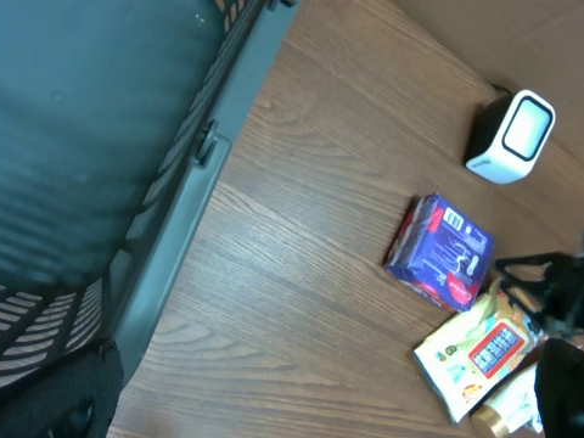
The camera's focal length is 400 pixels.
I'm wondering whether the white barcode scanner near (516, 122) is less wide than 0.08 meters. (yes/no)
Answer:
No
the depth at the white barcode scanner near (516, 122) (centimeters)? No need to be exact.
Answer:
Roughly 57 centimeters
